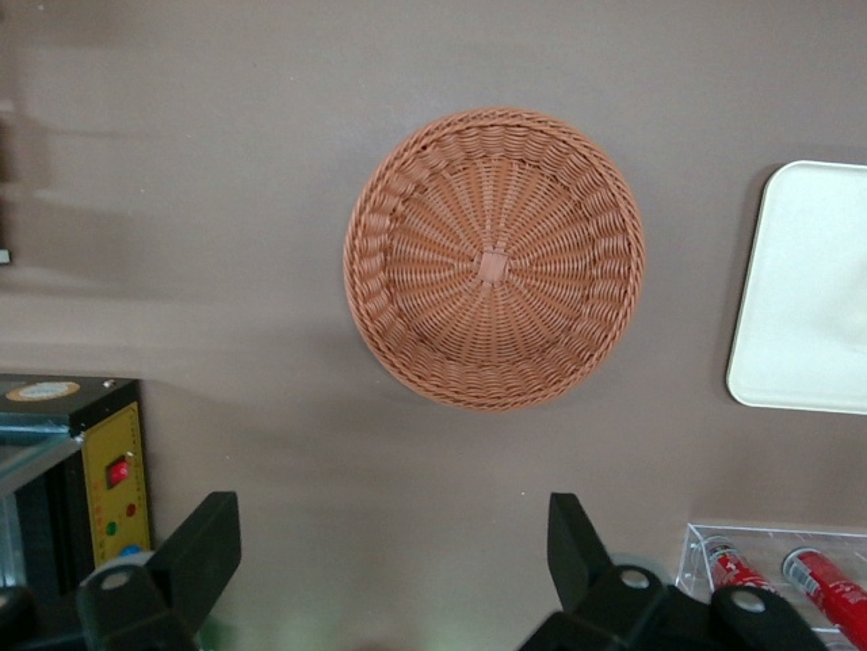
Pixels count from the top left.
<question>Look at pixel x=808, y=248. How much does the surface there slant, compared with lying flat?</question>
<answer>0 deg.</answer>
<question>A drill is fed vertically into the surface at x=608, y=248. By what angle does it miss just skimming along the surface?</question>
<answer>37 deg.</answer>
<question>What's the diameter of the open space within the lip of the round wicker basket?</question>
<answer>10.8 inches.</answer>
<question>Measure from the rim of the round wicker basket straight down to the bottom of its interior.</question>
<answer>1.8 inches.</answer>
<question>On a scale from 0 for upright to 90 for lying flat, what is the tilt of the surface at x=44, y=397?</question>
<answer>2 deg.</answer>
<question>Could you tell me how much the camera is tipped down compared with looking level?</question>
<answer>79 deg.</answer>
